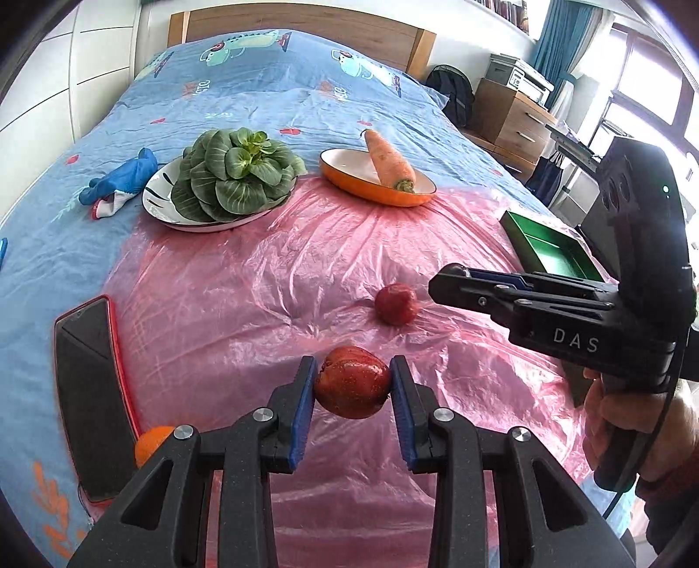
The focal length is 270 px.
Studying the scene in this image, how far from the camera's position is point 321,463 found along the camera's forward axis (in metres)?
0.134

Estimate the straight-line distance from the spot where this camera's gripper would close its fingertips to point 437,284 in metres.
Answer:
0.069

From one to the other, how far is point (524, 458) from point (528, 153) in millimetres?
2035

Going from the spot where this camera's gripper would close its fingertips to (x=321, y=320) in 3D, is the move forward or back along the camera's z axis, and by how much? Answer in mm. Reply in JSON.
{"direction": "forward", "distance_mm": 63}

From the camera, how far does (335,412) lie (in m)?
0.106

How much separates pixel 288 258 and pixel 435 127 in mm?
875

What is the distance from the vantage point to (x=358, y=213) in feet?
0.954

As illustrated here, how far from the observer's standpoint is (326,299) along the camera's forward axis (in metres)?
0.206

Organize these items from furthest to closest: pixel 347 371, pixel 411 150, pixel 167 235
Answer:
1. pixel 411 150
2. pixel 167 235
3. pixel 347 371

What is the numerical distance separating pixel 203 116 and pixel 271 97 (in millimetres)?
240

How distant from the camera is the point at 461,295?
0.135 meters

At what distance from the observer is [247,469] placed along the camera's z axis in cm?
5.4

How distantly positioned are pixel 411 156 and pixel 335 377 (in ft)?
1.663

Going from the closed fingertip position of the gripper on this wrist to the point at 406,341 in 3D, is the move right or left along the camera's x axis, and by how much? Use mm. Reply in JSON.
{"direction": "right", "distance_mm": 42}

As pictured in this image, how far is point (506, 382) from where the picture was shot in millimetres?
186

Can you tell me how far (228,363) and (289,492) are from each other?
0.296 ft

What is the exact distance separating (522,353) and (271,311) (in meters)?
0.221

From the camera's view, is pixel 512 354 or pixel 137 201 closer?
pixel 512 354

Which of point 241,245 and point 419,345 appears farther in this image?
point 241,245

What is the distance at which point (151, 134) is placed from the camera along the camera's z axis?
36.9 cm

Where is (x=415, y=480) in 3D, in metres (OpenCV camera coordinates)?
(0.040, 0.115, 0.134)

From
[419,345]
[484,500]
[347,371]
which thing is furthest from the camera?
[419,345]

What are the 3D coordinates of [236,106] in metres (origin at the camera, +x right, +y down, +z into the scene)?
(-0.291, -0.479, 0.512)

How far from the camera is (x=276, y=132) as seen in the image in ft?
1.401

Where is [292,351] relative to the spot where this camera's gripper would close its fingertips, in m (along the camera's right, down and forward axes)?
(-0.039, 0.003, 0.044)

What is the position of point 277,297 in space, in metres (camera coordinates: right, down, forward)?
(-0.055, 0.002, 0.197)
